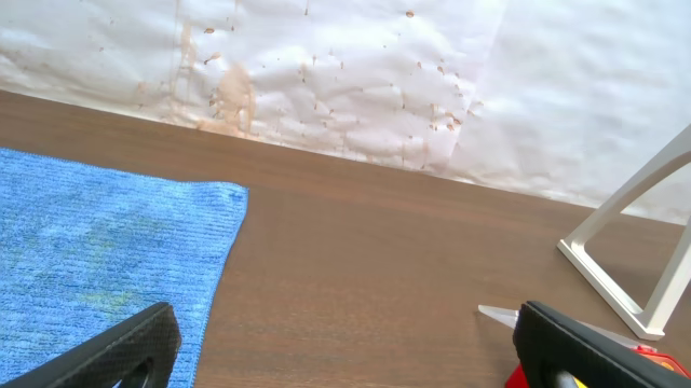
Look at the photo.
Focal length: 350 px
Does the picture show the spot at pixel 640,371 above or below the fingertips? below
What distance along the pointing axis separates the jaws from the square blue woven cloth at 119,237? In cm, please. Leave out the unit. 19.9
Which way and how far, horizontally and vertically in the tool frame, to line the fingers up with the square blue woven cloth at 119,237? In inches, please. left: 8.9, down: 4.5
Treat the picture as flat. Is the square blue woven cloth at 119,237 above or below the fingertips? above
